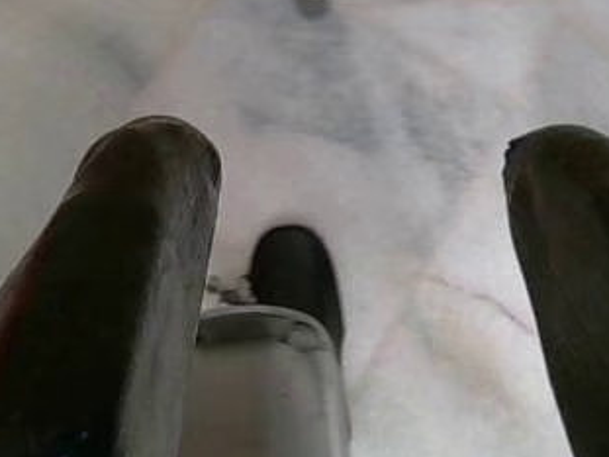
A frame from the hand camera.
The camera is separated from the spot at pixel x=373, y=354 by 65.2cm.
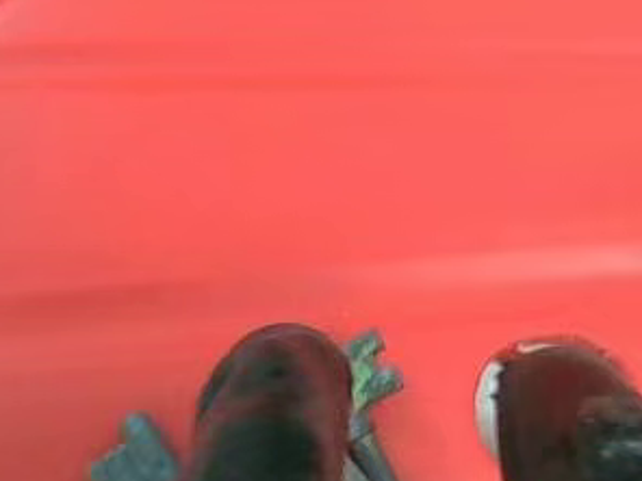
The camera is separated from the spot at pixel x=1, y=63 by 15.2cm.
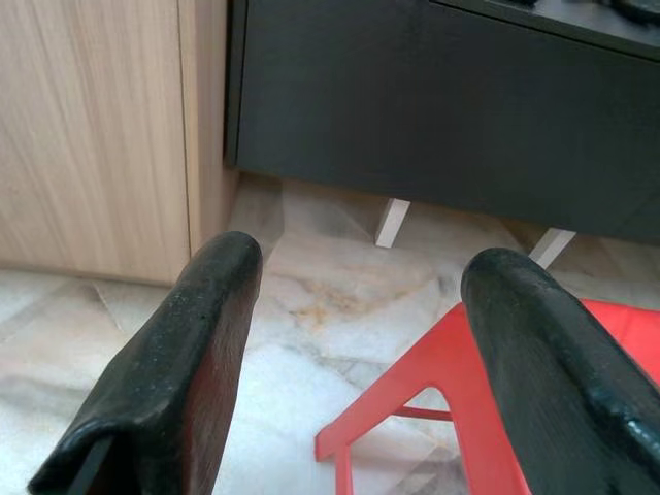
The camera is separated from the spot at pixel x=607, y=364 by 6.1cm.
